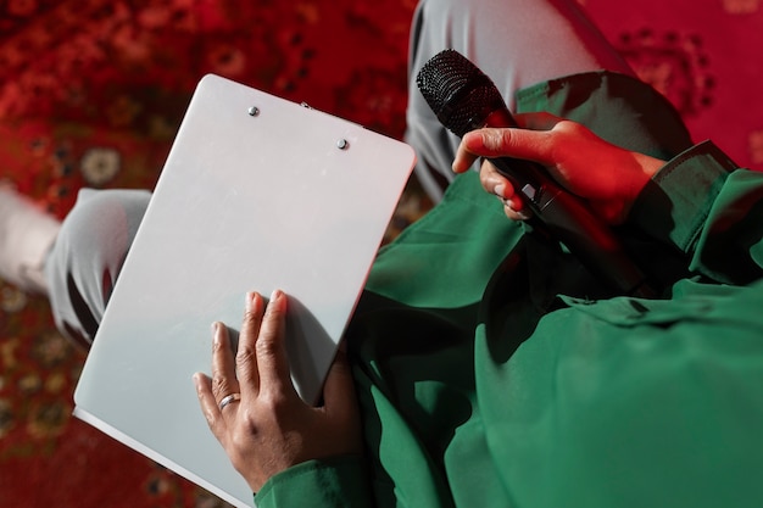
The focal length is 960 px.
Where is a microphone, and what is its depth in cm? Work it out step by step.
Position in the image: (524, 176)
Edge pixels: (429, 61), (649, 297)
Size in the image = sqrt((649 - 429)^2 + (297 - 61)^2) = 323 px
Physical size ≈ 25.2 cm
Distance from the camera = focal length * physical size / size in the image = 960 * 25.2 / 323 = 74.9 cm
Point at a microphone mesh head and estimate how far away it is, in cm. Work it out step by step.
Position in the image: (458, 91)
Edge pixels: (428, 61), (485, 119)
Size in the image = sqrt((485 - 428)^2 + (119 - 61)^2) = 81 px
Physical size ≈ 6.3 cm
Distance from the camera = focal length * physical size / size in the image = 960 * 6.3 / 81 = 74.7 cm
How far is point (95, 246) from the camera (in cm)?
93.7
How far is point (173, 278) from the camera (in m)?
0.828
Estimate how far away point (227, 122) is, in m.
0.826
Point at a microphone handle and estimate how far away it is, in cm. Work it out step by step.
Position in the image: (571, 221)
Edge pixels: (488, 123), (644, 296)
Size in the image = sqrt((644 - 488)^2 + (296 - 123)^2) = 233 px
Physical size ≈ 18.3 cm
Distance from the camera = focal length * physical size / size in the image = 960 * 18.3 / 233 = 75.4 cm
